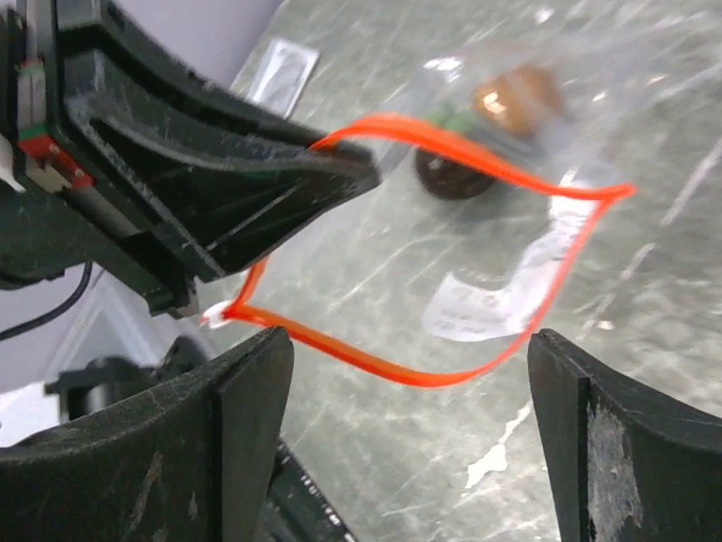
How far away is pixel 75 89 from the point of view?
152mm

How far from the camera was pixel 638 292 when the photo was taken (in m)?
0.333

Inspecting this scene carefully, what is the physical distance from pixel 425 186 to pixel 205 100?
27.2 cm

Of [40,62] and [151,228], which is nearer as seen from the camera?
[40,62]

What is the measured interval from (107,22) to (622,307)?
31.8 cm

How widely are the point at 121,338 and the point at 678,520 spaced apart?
68.9 cm

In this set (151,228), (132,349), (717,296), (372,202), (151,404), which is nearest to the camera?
(151,404)

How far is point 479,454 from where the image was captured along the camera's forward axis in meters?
0.377

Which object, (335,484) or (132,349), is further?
(132,349)

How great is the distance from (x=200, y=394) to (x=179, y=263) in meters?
0.127

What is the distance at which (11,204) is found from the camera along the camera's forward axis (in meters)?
0.178

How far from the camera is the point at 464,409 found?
1.284 ft

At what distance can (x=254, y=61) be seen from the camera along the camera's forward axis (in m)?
0.629

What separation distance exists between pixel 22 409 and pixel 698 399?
46.0cm

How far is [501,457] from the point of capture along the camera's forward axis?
14.44 inches

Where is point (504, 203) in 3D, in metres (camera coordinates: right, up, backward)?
(0.113, 0.053, -0.405)

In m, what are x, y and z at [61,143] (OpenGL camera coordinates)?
(-0.078, 0.033, -0.149)

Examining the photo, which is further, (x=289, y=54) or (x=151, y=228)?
(x=289, y=54)

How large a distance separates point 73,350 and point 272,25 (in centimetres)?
47.6

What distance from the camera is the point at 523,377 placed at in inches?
14.52

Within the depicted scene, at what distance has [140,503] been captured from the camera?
0.250 feet

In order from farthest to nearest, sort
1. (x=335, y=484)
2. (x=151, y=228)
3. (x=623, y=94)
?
(x=335, y=484)
(x=623, y=94)
(x=151, y=228)

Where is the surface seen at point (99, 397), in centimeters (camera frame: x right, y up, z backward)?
(-19.8, -9.7, -43.0)
